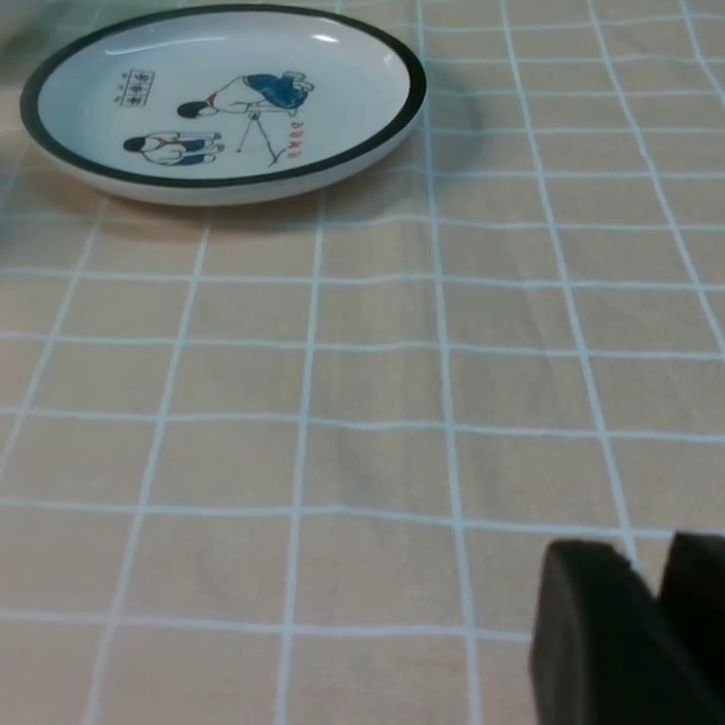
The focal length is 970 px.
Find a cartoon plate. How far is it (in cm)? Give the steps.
Position in the image: (225, 104)
Edge pixels: (22, 105), (422, 105)
Apparent span = 422 − 22 = 400 px
Actual span ≈ 18.4 cm
Depth = focal length × actual span / apparent span = 970 × 18.4 / 400 = 44.6 cm
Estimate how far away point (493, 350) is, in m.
0.35
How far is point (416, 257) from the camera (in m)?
0.39
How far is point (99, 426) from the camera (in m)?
0.33
